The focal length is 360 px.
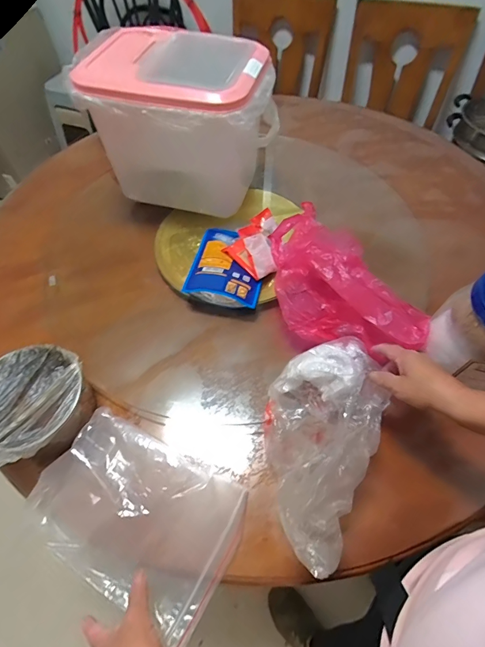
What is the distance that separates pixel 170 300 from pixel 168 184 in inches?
8.96

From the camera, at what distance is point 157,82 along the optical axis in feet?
1.83

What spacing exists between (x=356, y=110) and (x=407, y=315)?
2.392 ft

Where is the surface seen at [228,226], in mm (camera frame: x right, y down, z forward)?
(-28, -203, 758)

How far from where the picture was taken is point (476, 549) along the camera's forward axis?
0.994 feet

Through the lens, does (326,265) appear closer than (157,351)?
Yes

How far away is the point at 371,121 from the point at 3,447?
1.08 m

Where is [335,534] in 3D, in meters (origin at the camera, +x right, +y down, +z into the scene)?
(0.107, 0.242, 0.415)

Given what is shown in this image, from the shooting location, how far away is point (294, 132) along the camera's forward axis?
1067 millimetres

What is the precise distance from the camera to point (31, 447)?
47.5 centimetres

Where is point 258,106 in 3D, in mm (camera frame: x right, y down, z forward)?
(26, -336, 563)

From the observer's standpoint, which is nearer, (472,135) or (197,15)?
(197,15)

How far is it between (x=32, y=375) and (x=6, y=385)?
3.5 centimetres

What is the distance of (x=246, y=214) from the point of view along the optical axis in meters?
0.76

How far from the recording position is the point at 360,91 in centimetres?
134.2

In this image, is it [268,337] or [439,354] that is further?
[268,337]

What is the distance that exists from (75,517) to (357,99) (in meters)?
1.59

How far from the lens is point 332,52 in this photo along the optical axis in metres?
1.26

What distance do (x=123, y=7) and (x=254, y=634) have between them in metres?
2.00

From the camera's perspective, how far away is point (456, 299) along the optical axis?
0.48 m

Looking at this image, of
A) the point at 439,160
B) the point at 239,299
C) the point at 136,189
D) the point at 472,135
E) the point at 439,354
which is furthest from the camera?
the point at 472,135

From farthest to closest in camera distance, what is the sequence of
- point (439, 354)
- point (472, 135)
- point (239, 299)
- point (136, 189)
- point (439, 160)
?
point (472, 135) → point (439, 160) → point (136, 189) → point (239, 299) → point (439, 354)

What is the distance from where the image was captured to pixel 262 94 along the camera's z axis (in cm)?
57.5
